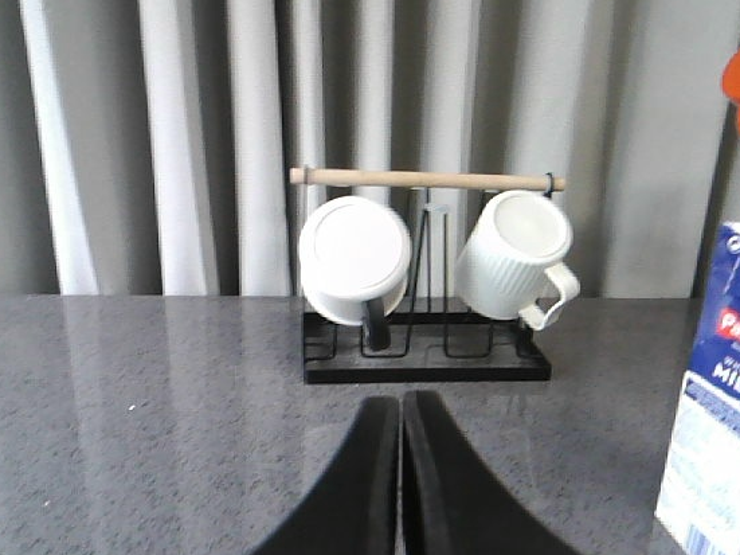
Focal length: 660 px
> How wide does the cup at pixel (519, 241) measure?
~0.098 meters
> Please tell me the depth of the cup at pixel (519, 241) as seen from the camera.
~0.526 meters
